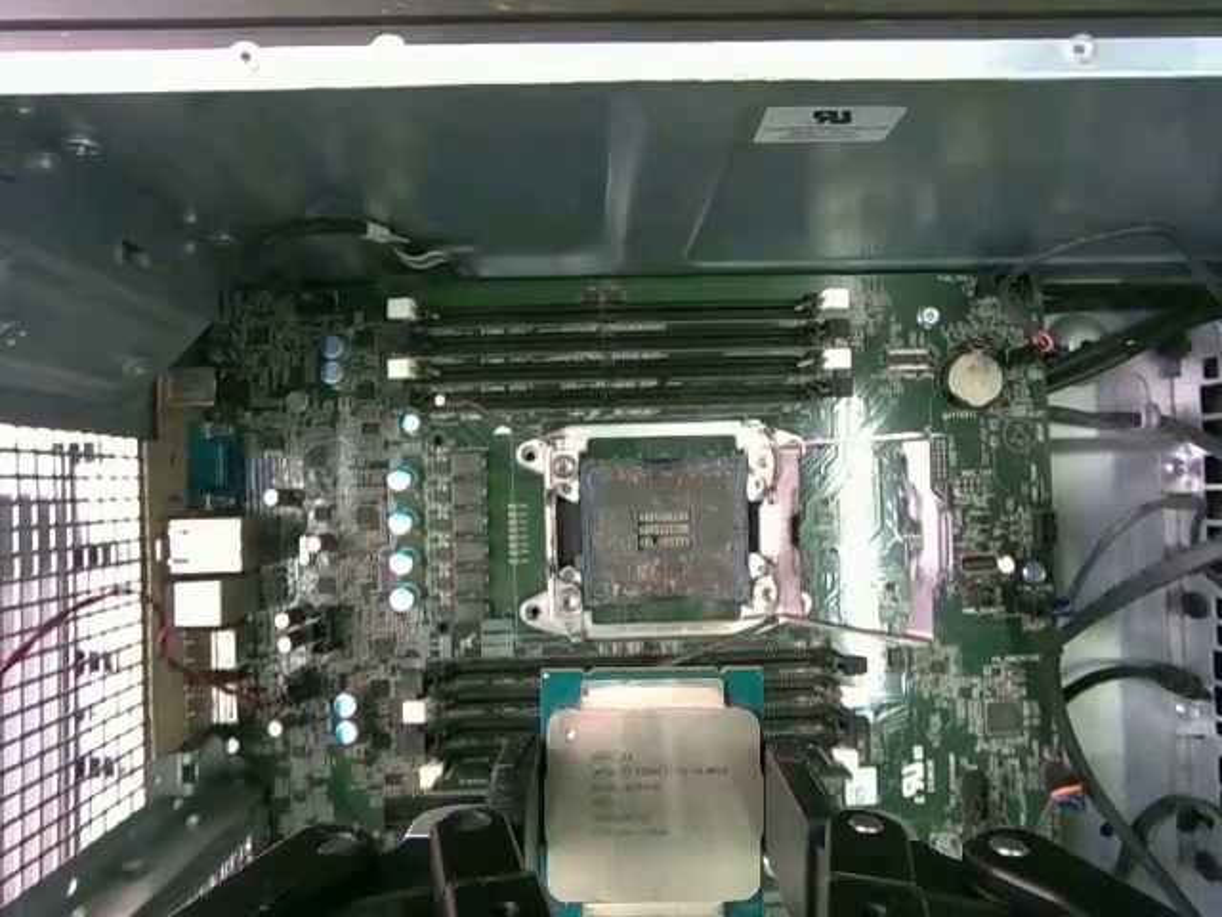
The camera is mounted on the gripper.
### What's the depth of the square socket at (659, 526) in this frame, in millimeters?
270 millimeters

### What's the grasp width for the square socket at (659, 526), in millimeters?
88 millimeters

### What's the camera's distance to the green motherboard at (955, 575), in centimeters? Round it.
27 centimeters

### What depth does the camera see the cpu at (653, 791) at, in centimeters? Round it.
15 centimeters

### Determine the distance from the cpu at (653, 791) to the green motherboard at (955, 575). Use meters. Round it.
0.17 meters

